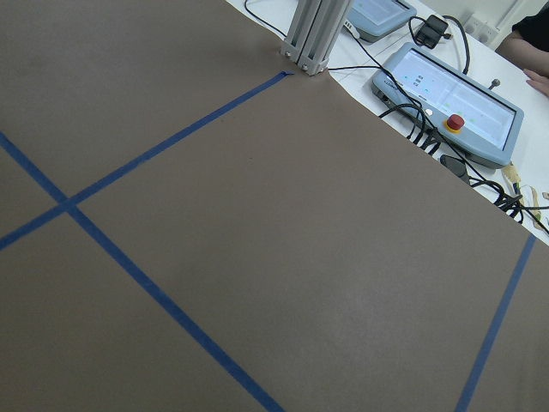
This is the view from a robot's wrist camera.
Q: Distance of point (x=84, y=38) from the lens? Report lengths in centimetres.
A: 49.8 centimetres
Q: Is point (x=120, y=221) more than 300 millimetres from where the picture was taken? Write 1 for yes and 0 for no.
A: 1
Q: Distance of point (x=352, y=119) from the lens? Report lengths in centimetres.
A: 55.6 centimetres
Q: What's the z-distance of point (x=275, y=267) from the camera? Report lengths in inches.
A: 15.5 inches
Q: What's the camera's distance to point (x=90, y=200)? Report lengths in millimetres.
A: 378 millimetres
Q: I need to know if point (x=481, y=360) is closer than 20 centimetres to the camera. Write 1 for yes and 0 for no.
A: 0
